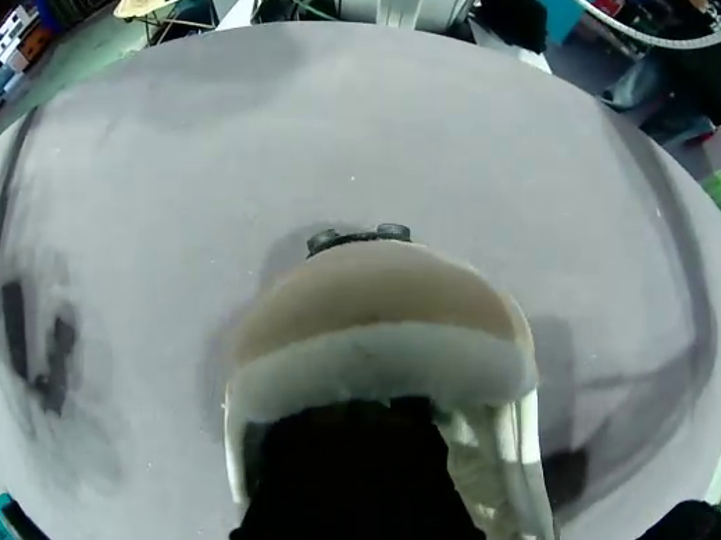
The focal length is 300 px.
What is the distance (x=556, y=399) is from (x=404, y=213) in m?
0.149

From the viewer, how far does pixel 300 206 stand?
153 mm

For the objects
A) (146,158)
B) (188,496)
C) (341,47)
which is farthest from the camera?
(341,47)

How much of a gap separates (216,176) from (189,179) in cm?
1.9

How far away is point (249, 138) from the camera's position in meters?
0.161

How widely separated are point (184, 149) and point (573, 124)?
308mm

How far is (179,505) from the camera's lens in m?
0.113

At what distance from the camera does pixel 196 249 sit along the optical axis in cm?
14.5

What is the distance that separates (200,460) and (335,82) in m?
0.252

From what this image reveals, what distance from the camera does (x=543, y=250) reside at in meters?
0.159

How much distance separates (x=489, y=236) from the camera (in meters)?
0.158

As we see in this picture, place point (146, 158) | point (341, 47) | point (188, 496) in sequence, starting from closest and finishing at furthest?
point (188, 496) → point (146, 158) → point (341, 47)

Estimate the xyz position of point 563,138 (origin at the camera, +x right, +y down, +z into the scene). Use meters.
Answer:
(0.164, -0.112, 0.181)

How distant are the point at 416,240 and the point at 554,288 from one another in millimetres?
95

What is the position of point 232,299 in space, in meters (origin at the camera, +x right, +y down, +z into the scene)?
(-0.066, 0.014, 0.142)

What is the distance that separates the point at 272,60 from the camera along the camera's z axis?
176 millimetres

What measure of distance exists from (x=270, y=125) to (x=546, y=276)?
0.641 feet

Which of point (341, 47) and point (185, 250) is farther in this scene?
point (341, 47)

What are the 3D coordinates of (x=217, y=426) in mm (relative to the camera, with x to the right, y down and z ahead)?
(-78, 83, 128)

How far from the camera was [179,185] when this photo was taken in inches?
5.99

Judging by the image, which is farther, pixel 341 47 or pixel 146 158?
pixel 341 47

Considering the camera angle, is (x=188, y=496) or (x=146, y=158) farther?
(x=146, y=158)

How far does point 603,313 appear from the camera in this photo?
155mm
